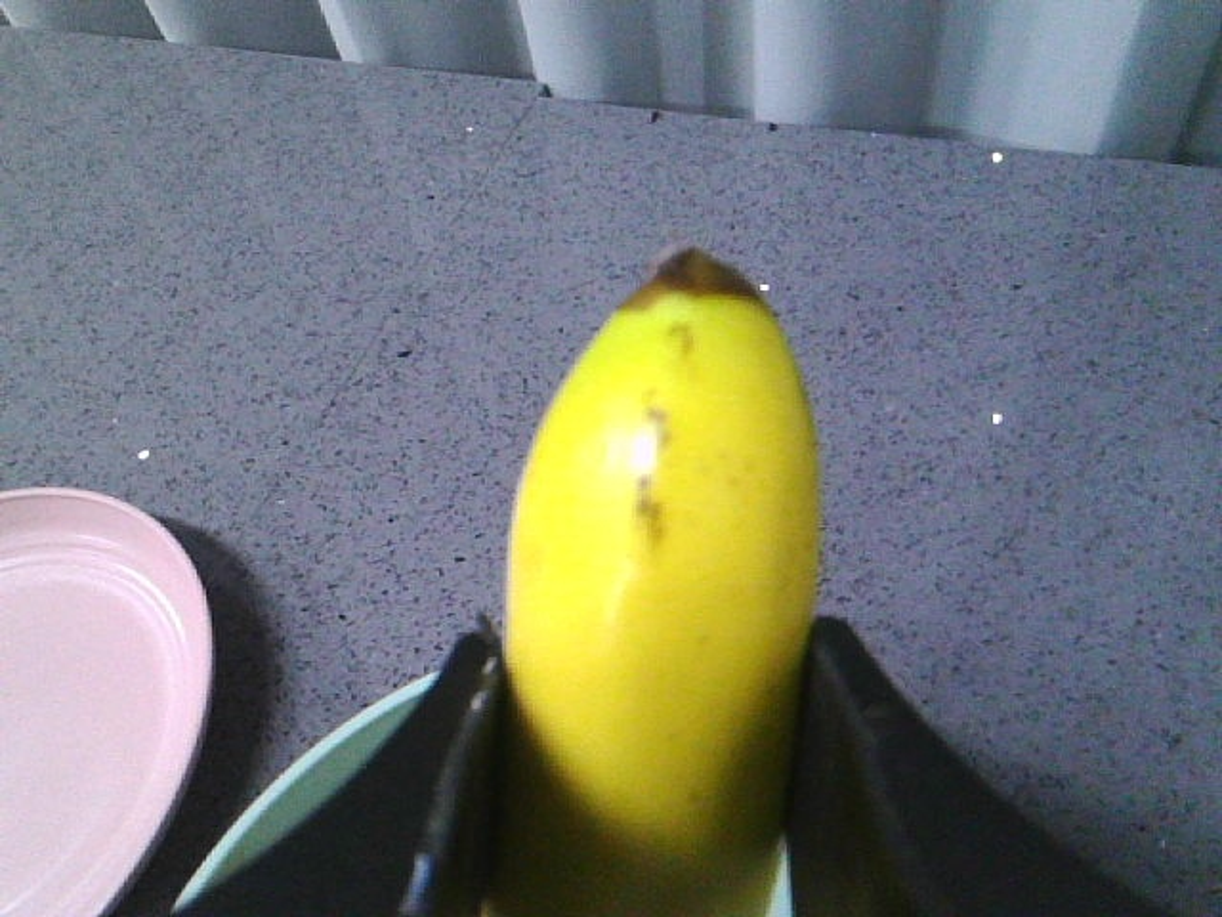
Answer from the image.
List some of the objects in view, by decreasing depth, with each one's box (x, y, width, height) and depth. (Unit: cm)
1. pink plate: [0, 489, 212, 428]; 34.8 cm
2. light green plate: [176, 674, 616, 243]; 21.6 cm

